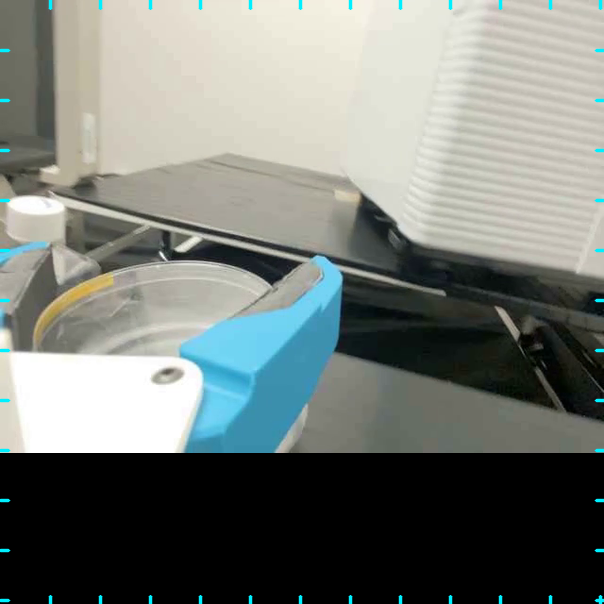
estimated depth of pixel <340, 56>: 99.0 centimeters
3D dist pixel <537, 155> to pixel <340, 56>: 77.7 centimeters
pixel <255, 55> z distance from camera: 102.4 centimeters
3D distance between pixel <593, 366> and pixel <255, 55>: 90.3 centimeters
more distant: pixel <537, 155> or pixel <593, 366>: pixel <593, 366>
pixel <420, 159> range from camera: 32.1 centimeters
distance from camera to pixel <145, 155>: 114.1 centimeters
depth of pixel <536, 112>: 28.9 centimeters
